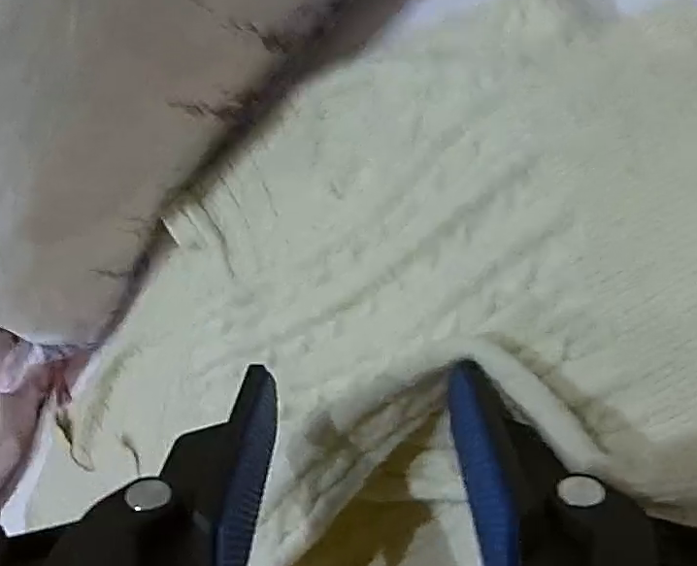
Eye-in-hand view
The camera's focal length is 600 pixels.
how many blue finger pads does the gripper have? there are two blue finger pads.
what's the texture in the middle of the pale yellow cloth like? raised ridges and bumps
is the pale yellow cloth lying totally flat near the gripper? no, it's raised up in a fold there.
i need the depth for the spot at column 543, row 223
Tell me briefly. 134 millimetres from the camera.
